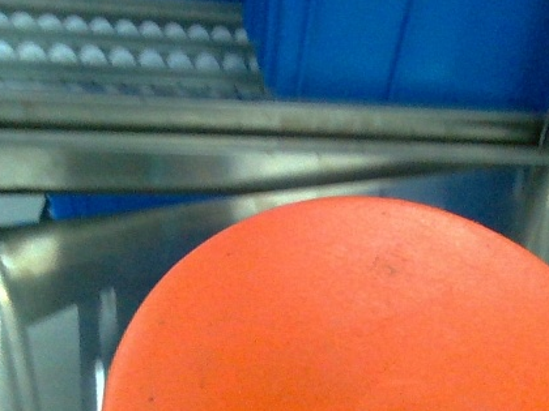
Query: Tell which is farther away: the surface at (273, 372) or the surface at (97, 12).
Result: Looks like the surface at (97, 12).
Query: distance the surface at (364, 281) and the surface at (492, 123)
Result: Close to 54.6 centimetres.
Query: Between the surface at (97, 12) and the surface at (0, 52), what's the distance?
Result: About 23.2 centimetres apart.
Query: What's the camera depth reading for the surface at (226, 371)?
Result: 7.4 centimetres, roughly.
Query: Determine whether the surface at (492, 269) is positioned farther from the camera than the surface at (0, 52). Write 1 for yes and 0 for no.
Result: 0
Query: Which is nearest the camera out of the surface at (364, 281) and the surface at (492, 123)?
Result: Pretty sure it's the surface at (364, 281).
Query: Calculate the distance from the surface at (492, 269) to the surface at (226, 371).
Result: That's roughly 4.7 centimetres.
